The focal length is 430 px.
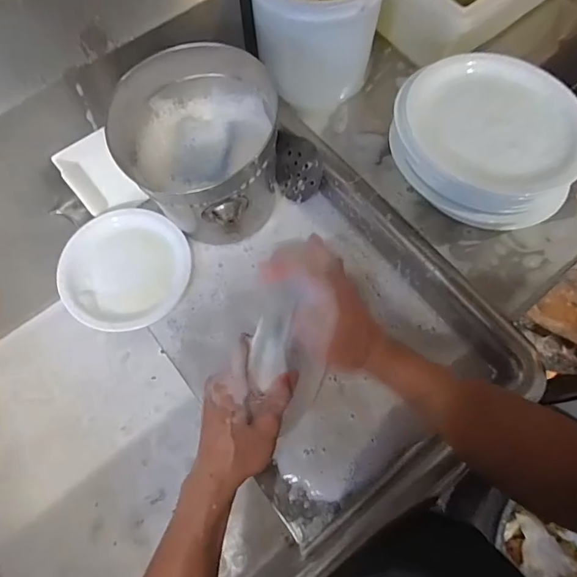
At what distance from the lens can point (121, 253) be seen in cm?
64.5

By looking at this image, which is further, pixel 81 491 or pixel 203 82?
pixel 81 491

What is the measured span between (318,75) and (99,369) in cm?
64.9

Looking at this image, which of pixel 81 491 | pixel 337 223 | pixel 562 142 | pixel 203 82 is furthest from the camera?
pixel 81 491

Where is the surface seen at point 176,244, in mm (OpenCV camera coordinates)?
(-167, -66, 648)

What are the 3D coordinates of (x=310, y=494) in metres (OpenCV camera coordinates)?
(0.027, 0.258, 0.543)

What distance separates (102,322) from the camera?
1.952 feet

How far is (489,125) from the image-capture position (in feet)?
1.843

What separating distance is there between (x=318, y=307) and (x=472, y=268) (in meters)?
0.317

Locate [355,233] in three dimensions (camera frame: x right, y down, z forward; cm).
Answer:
(10.1, -8.3, 65.5)

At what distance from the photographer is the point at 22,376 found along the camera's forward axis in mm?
816

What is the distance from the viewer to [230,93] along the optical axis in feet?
1.966

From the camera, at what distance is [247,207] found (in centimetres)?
56.4

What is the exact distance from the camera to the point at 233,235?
2.057 feet

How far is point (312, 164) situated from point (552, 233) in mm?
356

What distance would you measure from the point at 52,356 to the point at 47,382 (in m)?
0.049

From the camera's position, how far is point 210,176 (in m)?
0.562

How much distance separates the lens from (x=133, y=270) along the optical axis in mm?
639

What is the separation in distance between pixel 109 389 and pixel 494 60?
82.6 cm

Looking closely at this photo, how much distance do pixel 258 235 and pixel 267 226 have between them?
0.068ft

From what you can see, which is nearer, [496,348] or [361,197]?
[496,348]

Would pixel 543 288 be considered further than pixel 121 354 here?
No

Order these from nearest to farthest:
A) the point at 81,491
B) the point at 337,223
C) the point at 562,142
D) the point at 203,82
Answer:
1. the point at 562,142
2. the point at 203,82
3. the point at 337,223
4. the point at 81,491
